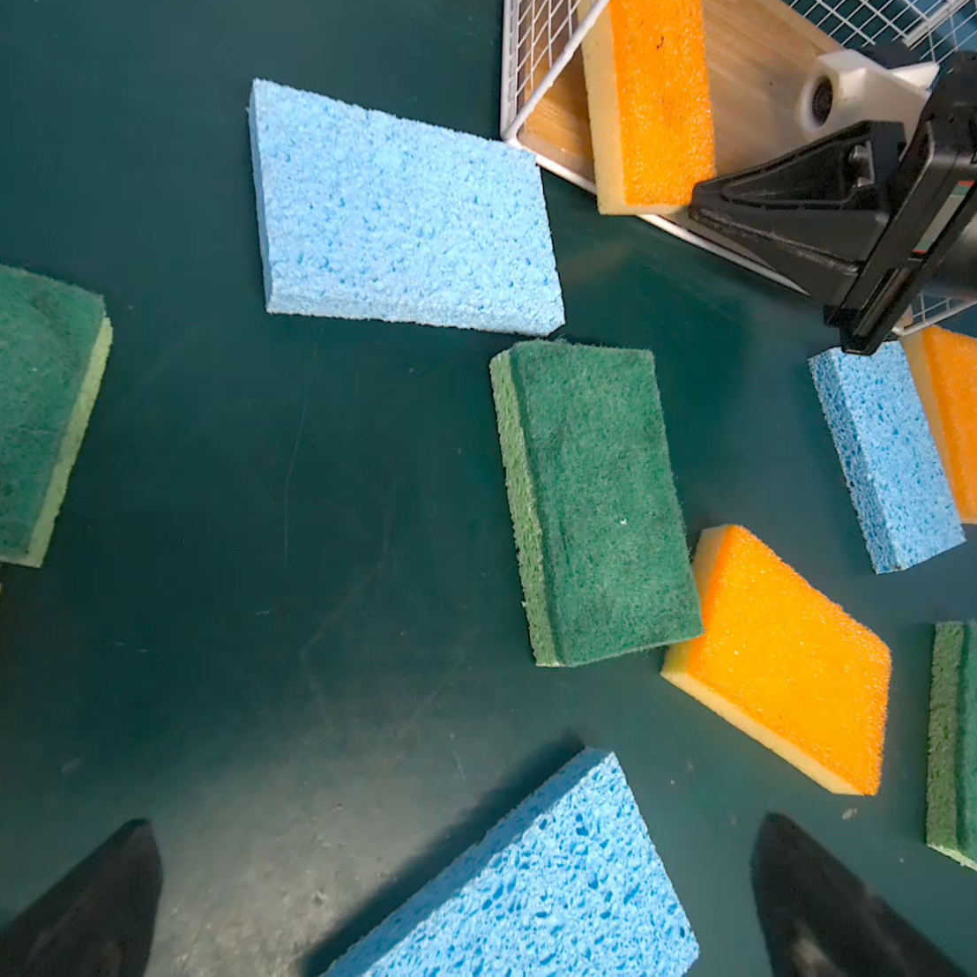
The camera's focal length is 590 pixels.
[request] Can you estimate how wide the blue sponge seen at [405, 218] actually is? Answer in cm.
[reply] 7.6 cm
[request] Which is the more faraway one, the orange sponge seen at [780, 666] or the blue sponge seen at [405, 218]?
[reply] the orange sponge
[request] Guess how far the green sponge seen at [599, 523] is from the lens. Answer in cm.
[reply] 22.0 cm
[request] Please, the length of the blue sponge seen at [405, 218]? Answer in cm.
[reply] 11.4 cm
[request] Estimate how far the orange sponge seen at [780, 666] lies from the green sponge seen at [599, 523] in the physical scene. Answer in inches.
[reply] 4.2 in
